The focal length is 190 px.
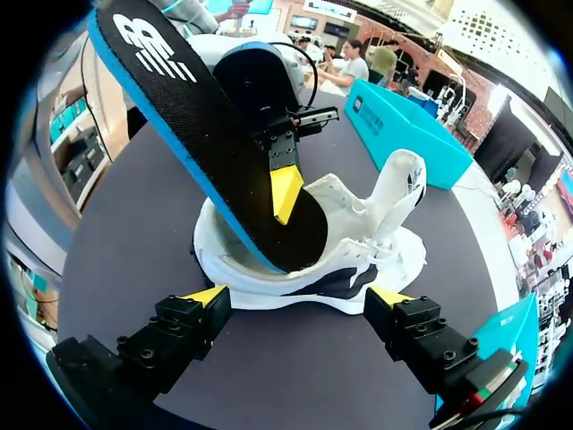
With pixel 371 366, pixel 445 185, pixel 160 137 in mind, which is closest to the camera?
pixel 371 366

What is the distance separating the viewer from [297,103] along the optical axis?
0.522 feet

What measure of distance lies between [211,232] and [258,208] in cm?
4.3

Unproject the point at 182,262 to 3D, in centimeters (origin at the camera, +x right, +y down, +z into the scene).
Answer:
(-14.9, 5.4, 20.3)

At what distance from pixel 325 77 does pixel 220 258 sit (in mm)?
2024

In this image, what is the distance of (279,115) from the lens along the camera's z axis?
0.15m

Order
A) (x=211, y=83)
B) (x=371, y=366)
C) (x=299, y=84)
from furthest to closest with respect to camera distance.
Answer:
(x=299, y=84) > (x=371, y=366) > (x=211, y=83)

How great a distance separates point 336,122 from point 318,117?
0.42 m

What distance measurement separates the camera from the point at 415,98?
2.33 metres

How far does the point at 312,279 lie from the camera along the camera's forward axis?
0.484ft

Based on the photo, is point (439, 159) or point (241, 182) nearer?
point (241, 182)

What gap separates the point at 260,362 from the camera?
15.9cm

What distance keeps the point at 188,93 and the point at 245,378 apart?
246 millimetres

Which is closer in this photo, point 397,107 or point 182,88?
point 182,88

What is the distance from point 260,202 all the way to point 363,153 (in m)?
0.39

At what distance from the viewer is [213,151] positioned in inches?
3.30

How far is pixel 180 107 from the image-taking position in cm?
6.3

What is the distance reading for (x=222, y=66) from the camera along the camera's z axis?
0.348 feet

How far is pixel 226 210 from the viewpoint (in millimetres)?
92

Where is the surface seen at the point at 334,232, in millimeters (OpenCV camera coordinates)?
(34, 12, 178)

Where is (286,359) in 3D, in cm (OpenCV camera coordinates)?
(-1.4, 15.3, 16.6)

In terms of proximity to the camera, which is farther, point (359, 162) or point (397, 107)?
point (397, 107)

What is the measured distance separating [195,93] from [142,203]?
0.866ft
